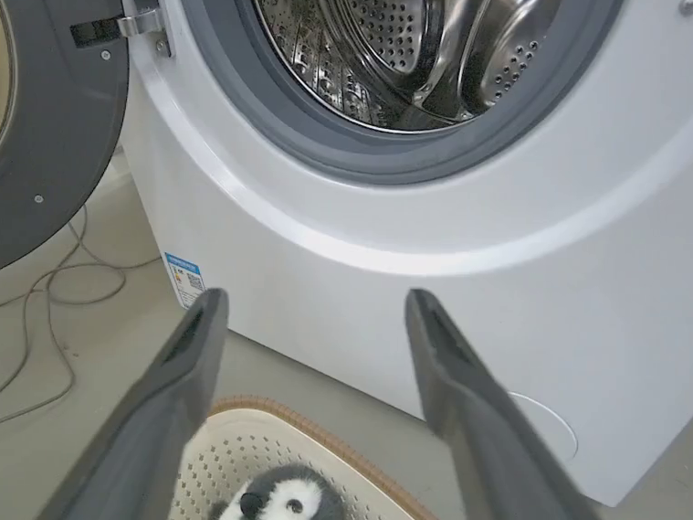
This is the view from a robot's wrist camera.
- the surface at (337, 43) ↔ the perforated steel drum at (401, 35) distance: 4.0 in.
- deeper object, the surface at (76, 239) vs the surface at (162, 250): The surface at (76, 239).
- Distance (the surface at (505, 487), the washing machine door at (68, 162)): 18.4 in.
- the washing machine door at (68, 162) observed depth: 16.1 in.
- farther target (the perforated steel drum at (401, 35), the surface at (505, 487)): The perforated steel drum at (401, 35).
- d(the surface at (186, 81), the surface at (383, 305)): 11.7 in.
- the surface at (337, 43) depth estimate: 28.4 in.
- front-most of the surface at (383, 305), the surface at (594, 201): The surface at (594, 201).
